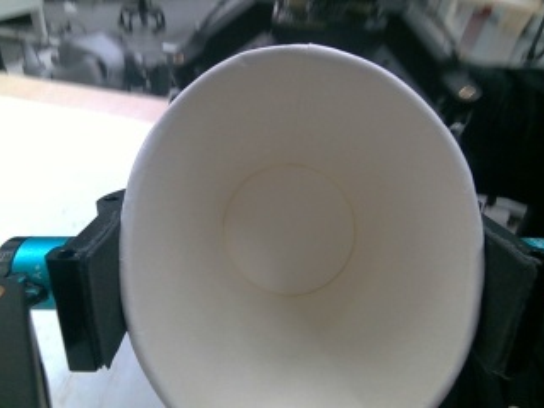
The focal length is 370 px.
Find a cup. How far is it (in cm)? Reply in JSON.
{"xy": [298, 237], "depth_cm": 10.4}
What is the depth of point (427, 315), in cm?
8.1
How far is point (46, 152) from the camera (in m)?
0.388
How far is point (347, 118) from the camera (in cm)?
8.4
